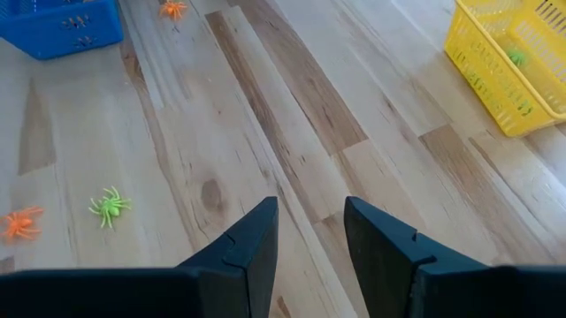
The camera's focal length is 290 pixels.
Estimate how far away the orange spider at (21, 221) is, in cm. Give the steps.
Physical size ≈ 2.3 cm
Opposite edges: (20, 210), (23, 237)
Size in the image = √((23 − 20)² + (237 − 210)²) = 27 px
Depth = focal length × physical size ÷ size in the image = 290 × 2.3 ÷ 27 = 24.7 cm
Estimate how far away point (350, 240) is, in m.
0.098
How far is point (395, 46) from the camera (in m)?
0.327
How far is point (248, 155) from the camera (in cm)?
26.3
